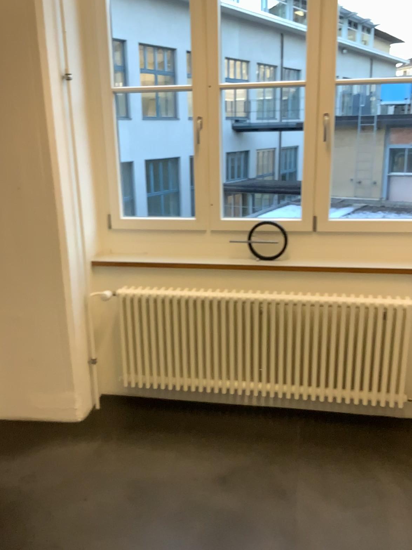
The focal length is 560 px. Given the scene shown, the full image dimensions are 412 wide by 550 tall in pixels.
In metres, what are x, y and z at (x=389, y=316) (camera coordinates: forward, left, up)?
(2.98, -0.97, -0.22)

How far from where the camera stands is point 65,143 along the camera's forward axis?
300 centimetres

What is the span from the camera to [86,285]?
3391 mm

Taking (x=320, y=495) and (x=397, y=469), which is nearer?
(x=320, y=495)

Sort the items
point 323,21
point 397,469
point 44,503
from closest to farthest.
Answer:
1. point 44,503
2. point 397,469
3. point 323,21

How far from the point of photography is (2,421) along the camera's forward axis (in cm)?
322

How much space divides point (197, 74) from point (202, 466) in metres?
2.05

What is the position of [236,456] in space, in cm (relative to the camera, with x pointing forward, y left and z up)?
(286, -16, -93)

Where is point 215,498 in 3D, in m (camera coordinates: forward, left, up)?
(2.53, -0.04, -1.01)

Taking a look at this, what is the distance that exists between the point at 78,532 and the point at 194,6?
8.67 ft

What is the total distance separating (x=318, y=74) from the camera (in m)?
3.00

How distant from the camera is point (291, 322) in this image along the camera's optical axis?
3.08 metres

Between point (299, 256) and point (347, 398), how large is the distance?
84cm

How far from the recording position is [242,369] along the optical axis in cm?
320

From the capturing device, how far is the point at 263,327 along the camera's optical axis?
10.2 feet

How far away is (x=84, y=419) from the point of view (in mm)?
3248

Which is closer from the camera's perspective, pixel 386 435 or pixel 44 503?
pixel 44 503

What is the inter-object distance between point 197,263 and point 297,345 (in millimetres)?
730

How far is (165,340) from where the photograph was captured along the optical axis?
3.22m

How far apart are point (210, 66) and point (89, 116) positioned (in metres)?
0.74

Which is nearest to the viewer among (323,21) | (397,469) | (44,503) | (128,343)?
(44,503)

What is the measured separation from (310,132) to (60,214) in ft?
4.59
